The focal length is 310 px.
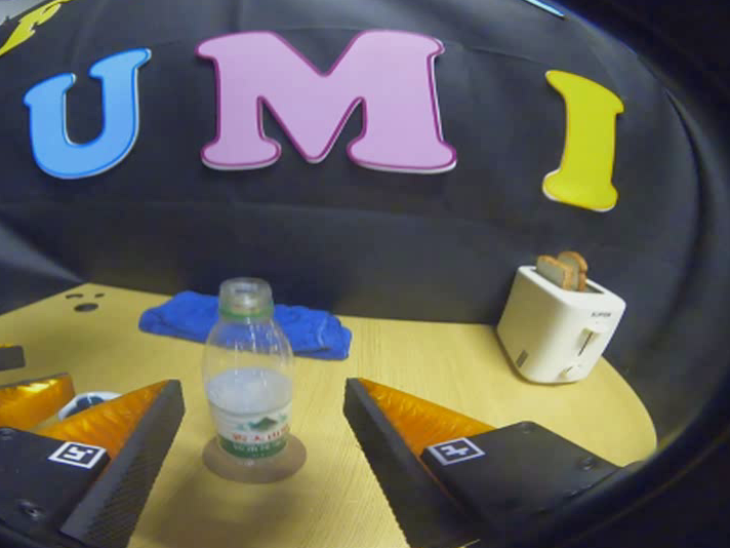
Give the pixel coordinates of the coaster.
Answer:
[255,460]

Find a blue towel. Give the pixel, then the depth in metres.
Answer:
[308, 331], 0.479 metres

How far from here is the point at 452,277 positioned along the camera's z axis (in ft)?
1.89

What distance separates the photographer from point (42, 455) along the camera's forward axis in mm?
31

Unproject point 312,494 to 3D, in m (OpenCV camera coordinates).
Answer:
(-0.024, 0.224, 0.208)

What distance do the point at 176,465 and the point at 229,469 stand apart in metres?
0.05

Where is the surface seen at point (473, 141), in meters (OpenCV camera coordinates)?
(0.202, -0.239, 0.435)

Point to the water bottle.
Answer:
[247, 373]

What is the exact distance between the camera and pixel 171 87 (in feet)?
1.12

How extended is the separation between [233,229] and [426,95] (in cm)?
42.7

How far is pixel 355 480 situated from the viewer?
0.765 ft

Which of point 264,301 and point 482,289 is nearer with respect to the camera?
point 264,301

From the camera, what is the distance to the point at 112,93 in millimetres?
309

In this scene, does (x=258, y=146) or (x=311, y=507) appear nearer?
(x=311, y=507)

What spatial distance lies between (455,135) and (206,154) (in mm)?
407

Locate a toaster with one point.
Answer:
(556, 323)

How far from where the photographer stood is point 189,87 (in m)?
0.35

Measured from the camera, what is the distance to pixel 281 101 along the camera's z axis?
1.265 feet

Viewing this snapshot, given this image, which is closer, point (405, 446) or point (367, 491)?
point (405, 446)

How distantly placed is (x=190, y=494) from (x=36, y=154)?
74.2 centimetres

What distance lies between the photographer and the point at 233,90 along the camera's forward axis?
36.2 cm
